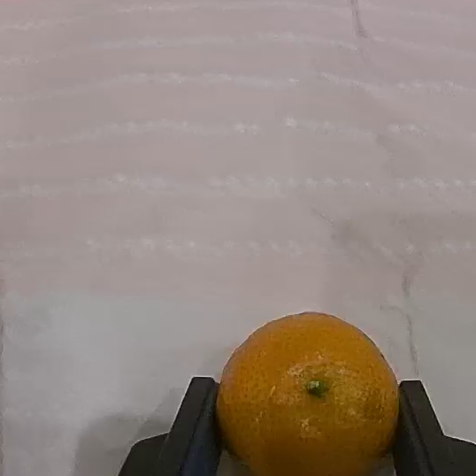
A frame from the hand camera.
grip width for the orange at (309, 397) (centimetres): 3.4
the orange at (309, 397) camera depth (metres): 0.094
